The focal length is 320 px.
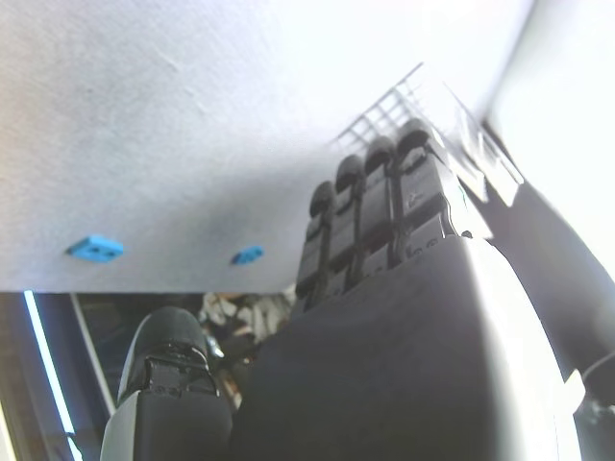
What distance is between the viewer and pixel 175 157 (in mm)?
269

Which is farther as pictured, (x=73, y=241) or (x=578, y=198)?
(x=578, y=198)

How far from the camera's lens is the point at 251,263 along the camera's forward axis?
1.949 feet

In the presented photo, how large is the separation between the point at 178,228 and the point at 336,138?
212 mm

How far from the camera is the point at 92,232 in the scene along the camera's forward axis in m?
0.293

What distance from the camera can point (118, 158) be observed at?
23.8 centimetres

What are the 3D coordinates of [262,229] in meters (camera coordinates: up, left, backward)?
(0.025, 0.102, -0.484)

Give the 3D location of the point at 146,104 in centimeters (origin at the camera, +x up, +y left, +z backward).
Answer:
(9.5, 12.3, -21.3)

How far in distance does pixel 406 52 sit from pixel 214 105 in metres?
0.198

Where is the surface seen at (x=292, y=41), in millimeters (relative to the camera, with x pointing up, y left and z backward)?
(150, 27, -232)

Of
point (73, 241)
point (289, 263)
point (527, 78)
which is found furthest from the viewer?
point (289, 263)

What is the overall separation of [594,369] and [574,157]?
383 mm

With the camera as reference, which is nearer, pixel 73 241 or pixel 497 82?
pixel 73 241

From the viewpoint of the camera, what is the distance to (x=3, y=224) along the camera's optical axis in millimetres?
229

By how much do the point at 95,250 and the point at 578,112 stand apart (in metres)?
0.605

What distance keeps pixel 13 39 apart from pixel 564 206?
71.9 centimetres

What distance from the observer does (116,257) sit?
0.348 metres

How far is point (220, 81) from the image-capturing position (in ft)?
0.748

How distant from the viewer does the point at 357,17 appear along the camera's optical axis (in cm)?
24.7

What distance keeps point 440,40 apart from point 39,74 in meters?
0.338

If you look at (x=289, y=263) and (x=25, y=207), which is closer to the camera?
(x=25, y=207)

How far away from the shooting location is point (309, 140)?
0.353 metres

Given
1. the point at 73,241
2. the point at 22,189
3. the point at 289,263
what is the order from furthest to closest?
the point at 289,263 → the point at 73,241 → the point at 22,189
